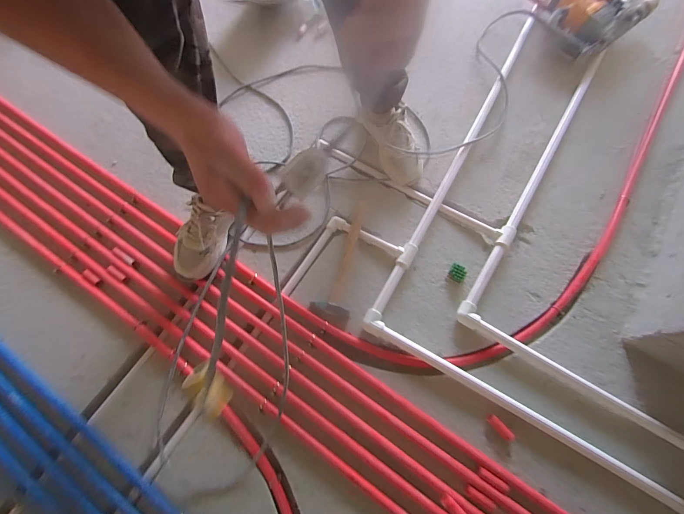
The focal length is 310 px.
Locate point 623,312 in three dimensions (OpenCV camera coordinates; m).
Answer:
(0.664, 0.131, 0.734)

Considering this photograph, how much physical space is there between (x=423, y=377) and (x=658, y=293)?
0.56 meters

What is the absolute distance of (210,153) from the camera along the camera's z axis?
27.6 cm

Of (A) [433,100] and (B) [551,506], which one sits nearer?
(B) [551,506]

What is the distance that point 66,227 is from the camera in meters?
0.86

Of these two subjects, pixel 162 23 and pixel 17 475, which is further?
pixel 17 475

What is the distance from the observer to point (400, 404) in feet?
2.29

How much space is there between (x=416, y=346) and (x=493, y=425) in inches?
8.56

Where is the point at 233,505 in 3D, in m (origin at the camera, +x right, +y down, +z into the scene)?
(-0.218, 0.498, 0.623)

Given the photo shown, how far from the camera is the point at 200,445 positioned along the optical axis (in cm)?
67.2

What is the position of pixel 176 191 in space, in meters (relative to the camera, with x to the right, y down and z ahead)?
(-0.472, -0.187, 0.889)

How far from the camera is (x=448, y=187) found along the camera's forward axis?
845mm

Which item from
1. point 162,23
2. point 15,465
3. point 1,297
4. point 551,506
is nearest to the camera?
point 162,23

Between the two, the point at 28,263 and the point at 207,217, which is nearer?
the point at 207,217

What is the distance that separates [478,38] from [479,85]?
212mm

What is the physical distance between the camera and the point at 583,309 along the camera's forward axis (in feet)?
2.47

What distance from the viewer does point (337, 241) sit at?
0.82m

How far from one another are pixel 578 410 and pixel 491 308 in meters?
0.27

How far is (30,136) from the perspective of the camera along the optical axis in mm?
985

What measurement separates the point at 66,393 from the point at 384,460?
72.9cm

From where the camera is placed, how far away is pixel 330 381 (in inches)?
27.33

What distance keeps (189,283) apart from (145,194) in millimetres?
316

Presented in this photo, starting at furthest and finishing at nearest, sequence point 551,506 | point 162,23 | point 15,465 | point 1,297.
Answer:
point 1,297
point 15,465
point 551,506
point 162,23
